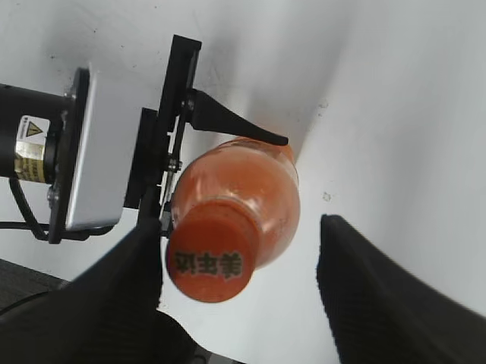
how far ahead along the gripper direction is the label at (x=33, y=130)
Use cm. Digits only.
10.6

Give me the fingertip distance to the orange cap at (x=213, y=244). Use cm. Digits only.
1.0

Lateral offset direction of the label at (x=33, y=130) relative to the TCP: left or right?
left

